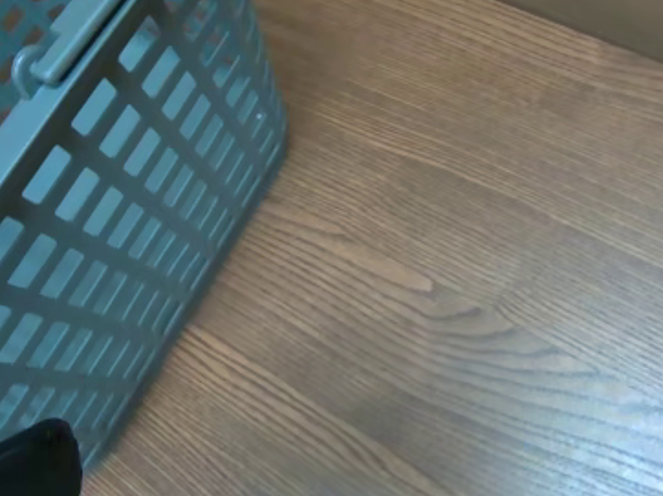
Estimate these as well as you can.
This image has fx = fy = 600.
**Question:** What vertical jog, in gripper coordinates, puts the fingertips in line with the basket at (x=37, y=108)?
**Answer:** 2.0 cm up

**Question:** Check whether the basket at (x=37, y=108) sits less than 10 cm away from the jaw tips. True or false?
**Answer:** false

